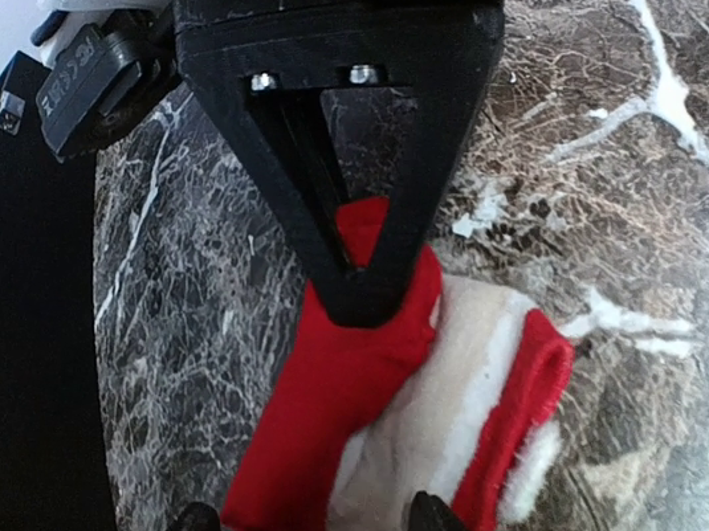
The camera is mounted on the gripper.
left/right shift for the red fabric at 278,495: Left by 0.009 meters
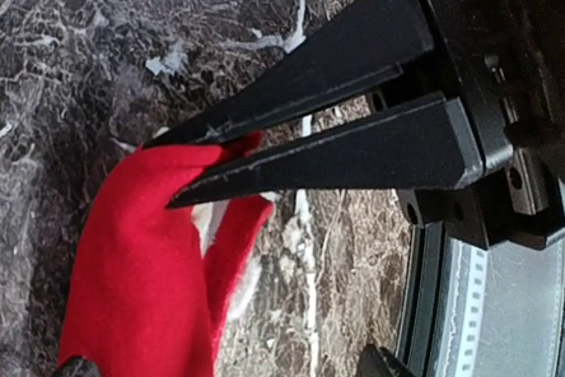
left/right shift for the red fabric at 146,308: Left by 0.020 meters
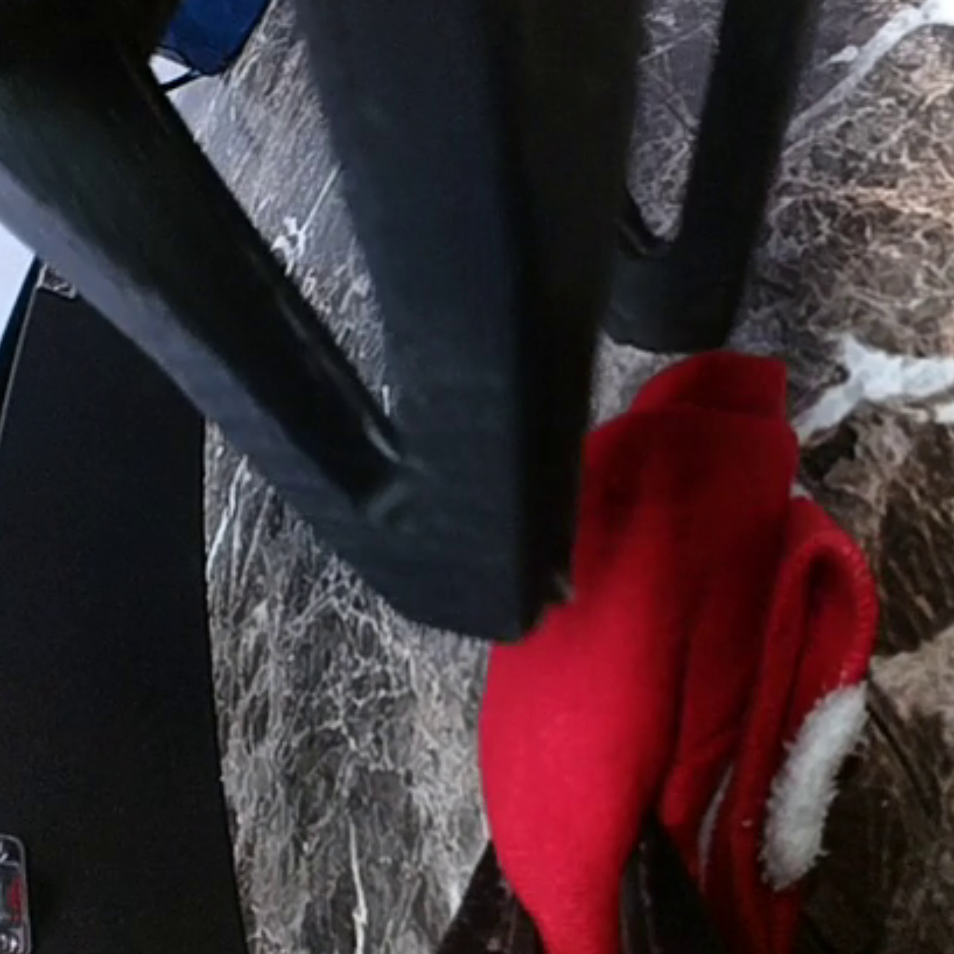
left/right shift for the red fabric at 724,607: Right by 0.015 meters
